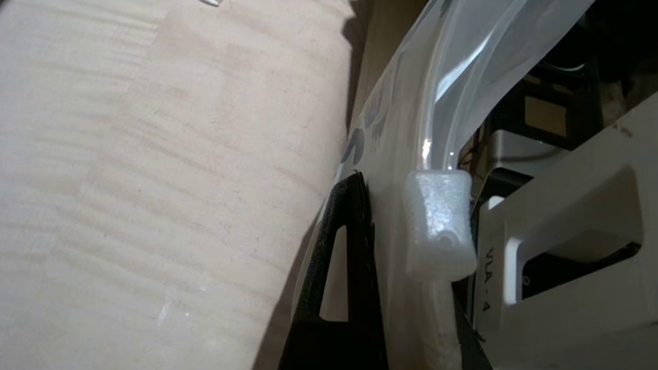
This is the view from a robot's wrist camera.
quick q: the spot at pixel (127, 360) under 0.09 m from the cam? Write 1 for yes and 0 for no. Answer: 0
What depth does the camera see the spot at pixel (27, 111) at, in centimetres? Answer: 22.4 cm
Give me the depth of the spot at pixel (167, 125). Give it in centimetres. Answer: 24.2 cm
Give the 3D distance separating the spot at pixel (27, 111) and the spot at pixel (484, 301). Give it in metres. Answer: 0.378 m
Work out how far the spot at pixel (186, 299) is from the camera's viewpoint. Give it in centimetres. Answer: 20.4 cm
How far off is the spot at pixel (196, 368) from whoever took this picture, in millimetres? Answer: 192 mm
